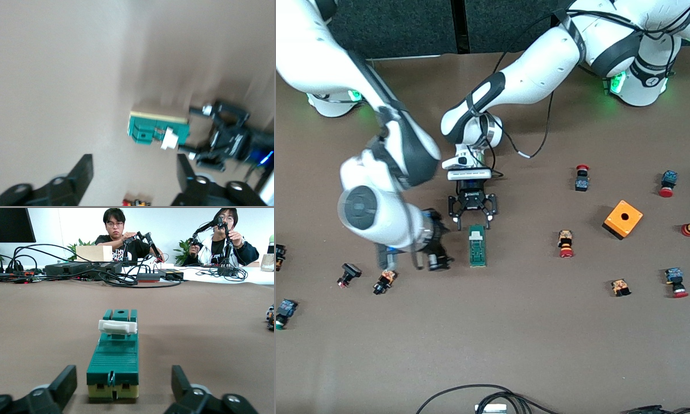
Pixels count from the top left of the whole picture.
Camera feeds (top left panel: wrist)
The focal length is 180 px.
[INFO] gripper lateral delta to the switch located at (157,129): right 3.5 centimeters
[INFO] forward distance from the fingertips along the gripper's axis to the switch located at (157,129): 16.2 centimeters
